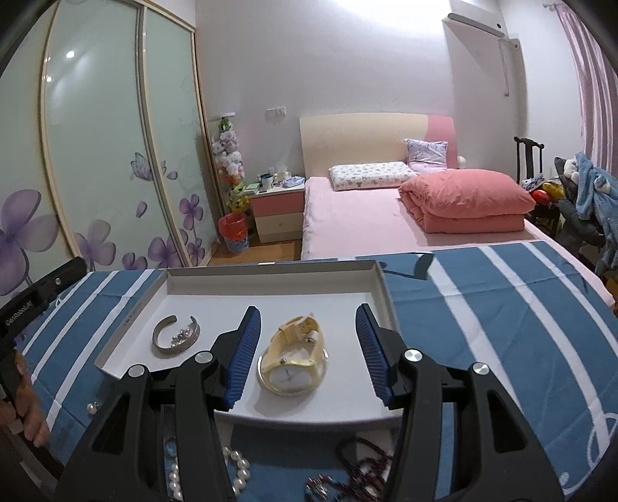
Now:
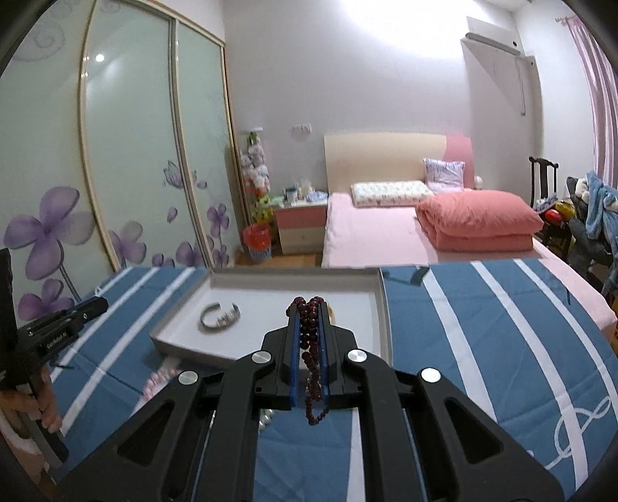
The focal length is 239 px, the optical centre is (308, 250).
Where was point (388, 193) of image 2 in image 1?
[369, 175]
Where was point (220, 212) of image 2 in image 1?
[193, 203]
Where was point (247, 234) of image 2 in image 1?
[222, 224]
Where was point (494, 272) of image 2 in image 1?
[507, 258]
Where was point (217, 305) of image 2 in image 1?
[173, 318]
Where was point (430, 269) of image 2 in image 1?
[434, 258]
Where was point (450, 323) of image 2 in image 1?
[470, 327]
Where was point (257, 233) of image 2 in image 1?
[233, 223]
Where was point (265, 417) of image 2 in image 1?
[240, 480]
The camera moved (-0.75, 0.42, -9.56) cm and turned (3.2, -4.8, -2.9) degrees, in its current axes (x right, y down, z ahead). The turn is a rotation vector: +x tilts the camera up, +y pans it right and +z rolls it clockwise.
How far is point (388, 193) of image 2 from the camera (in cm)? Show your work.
Same point in image 1: (369, 175)
Lens distortion: small
With the camera's turn undone = (369, 175) rotated by (-3.2, 4.8, 2.9) degrees = (393, 191)
Shift in x = 393 − 388 = 5 px, too small to triangulate
Depth by eye ≈ 175.2 cm
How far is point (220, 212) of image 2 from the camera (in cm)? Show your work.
Same point in image 1: (193, 203)
Lens distortion: too large to triangulate
Depth by eye ≈ 194.1 cm
